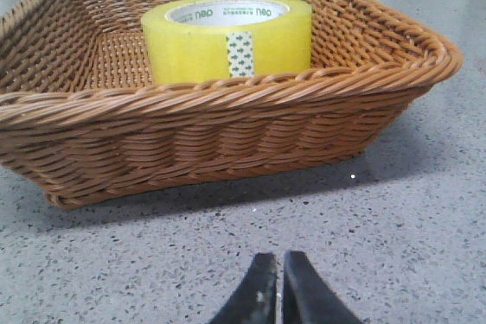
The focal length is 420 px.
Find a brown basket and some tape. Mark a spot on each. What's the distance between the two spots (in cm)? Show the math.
Brown basket: at (259, 87), depth ≈ 17.7 cm
Tape: at (226, 37), depth ≈ 24.3 cm
Offset in the image plane ≈ 4.8 cm
Depth offset = 24.3 - 17.7 = 6.6 cm
Distance = √(offset in the image plane² + depth offset²) = √(4.8² + 6.6²) = 8.2 cm
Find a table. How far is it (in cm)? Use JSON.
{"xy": [450, 225], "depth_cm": 20.6}
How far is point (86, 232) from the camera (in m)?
0.203
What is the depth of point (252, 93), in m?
0.175
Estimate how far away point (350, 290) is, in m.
0.174
